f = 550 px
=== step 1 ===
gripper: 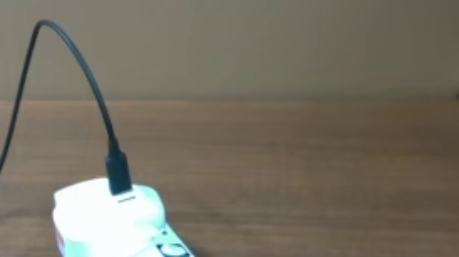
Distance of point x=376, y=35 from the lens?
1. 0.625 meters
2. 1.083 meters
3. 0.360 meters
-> 1.
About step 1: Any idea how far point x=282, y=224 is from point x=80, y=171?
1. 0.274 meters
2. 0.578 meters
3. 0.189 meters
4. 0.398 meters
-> 3.
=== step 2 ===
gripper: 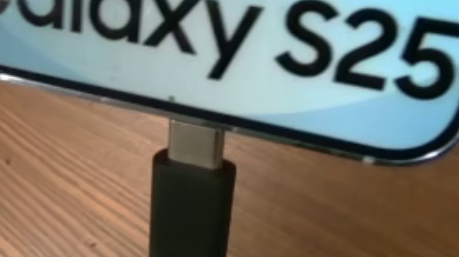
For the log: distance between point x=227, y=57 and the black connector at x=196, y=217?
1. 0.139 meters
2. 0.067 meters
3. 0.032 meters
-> 3.
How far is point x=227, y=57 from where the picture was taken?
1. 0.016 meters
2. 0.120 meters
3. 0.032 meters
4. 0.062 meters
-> 4.
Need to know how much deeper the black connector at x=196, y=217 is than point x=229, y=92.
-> 0.022 meters
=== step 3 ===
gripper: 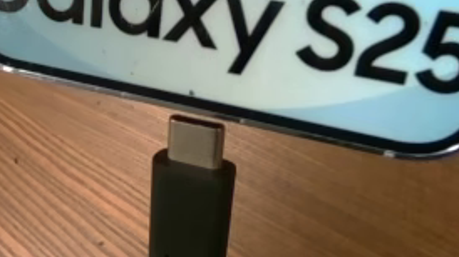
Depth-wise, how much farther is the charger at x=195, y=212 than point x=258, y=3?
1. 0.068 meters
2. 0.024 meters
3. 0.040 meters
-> 2.
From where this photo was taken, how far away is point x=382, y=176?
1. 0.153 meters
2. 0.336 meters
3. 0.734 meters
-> 2.
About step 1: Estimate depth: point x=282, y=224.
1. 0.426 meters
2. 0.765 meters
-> 1.
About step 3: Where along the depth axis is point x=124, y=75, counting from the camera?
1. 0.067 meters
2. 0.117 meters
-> 1.
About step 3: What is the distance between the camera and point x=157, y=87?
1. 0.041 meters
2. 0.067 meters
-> 2.
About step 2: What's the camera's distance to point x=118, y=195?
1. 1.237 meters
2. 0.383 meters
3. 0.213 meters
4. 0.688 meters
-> 2.
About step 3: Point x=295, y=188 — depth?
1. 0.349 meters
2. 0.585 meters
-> 1.
